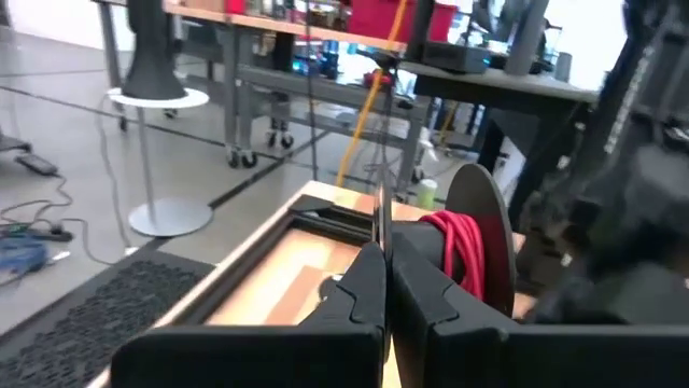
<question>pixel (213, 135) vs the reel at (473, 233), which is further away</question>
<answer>pixel (213, 135)</answer>
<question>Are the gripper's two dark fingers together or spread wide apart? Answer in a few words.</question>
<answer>Together, nearly or fully closed</answer>
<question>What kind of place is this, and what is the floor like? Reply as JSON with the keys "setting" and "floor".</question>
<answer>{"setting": "workshop or lab", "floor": "smooth and grey, with dark lines and a dark mat"}</answer>
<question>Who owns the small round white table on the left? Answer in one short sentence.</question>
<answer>The photo can't show who owns the table.</answer>
